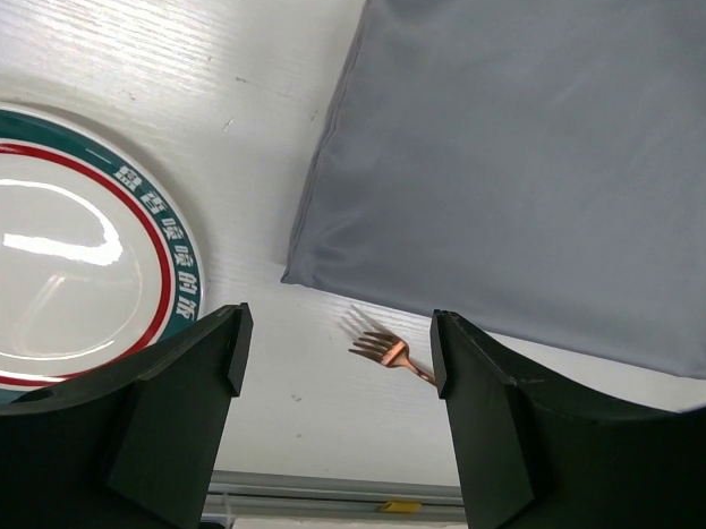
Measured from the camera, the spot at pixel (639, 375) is 17.3 in away.
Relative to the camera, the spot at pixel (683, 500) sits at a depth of 1.7 in.
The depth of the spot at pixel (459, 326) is 4.9 in.
